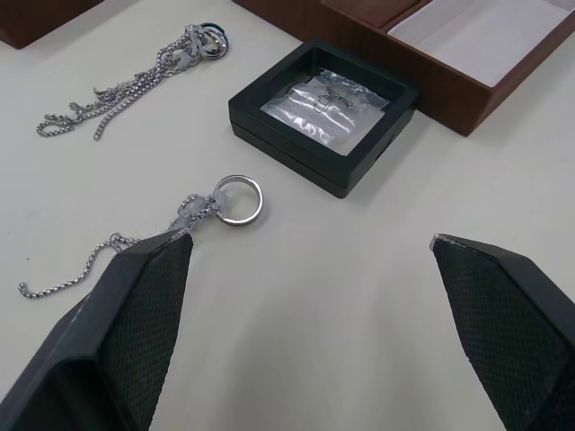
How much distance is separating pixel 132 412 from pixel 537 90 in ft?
0.795

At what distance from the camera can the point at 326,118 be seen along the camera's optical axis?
0.170 m

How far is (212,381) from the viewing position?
0.381 ft

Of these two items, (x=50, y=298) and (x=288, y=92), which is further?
(x=288, y=92)

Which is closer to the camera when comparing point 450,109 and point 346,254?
point 346,254

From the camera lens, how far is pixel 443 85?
0.555 ft

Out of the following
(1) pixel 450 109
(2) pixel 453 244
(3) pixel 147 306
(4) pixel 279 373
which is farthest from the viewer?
(1) pixel 450 109

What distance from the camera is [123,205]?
0.505 feet

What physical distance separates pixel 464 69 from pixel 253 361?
18.9 cm

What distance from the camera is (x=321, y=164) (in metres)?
0.151

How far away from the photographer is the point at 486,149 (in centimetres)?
17.4

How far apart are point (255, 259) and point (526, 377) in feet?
0.316

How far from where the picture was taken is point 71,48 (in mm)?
213

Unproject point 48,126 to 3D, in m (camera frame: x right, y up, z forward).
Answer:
(-0.124, 0.046, 0.180)

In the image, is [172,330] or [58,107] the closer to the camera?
[172,330]

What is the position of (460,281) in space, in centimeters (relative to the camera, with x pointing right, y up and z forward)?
(4.4, -1.7, 8.7)

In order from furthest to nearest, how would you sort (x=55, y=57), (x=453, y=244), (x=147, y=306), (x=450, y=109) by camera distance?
(x=55, y=57)
(x=450, y=109)
(x=453, y=244)
(x=147, y=306)

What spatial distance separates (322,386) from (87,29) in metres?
0.251

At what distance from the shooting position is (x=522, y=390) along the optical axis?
0.066 metres

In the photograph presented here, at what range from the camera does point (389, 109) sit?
0.536ft

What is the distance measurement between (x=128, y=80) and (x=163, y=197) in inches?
3.45

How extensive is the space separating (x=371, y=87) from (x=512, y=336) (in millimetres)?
145

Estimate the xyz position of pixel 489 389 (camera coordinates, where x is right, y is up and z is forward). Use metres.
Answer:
(0.045, -0.039, 0.076)
